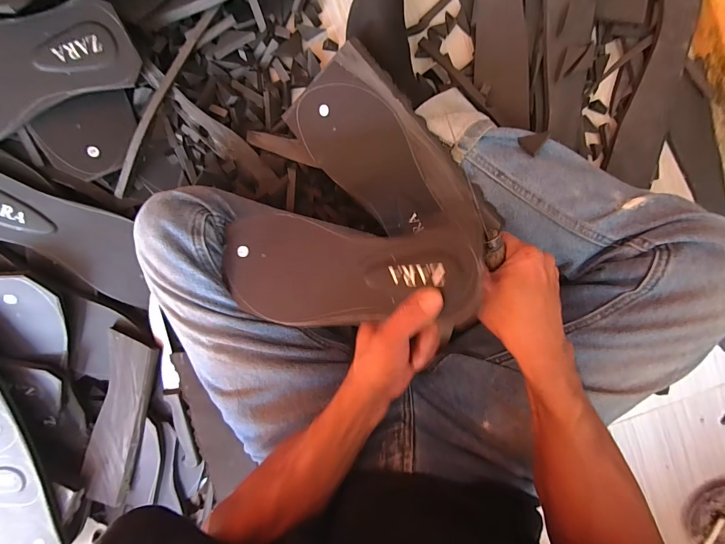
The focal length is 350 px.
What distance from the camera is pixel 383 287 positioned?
0.30 metres

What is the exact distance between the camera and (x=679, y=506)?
55.1 cm

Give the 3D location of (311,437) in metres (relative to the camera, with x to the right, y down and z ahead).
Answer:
(-0.046, 0.149, 0.311)

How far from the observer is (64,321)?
1.379 ft

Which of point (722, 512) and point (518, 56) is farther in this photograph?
point (722, 512)

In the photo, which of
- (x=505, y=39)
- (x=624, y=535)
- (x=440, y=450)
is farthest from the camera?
(x=505, y=39)

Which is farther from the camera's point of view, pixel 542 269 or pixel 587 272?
pixel 587 272

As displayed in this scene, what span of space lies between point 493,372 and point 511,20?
398 millimetres

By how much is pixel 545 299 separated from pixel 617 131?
12.14 inches

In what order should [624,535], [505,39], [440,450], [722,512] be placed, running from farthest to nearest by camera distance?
1. [722,512]
2. [505,39]
3. [440,450]
4. [624,535]

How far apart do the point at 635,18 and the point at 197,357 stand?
25.49 inches

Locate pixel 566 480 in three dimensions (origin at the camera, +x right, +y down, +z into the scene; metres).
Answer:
(0.163, 0.166, 0.277)

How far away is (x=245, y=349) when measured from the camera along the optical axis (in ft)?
1.20

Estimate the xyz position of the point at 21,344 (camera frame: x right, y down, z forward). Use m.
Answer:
(-0.414, 0.088, 0.421)

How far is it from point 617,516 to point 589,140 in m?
0.42

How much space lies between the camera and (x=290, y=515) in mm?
302

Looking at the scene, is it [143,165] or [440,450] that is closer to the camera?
[440,450]

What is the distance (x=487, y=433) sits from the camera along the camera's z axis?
372 mm

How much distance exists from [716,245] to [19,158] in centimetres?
69.1

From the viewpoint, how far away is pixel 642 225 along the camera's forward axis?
1.087ft

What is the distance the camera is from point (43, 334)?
42.0cm

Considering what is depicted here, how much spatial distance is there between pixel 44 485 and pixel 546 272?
2.095ft

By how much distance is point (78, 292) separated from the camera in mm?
427
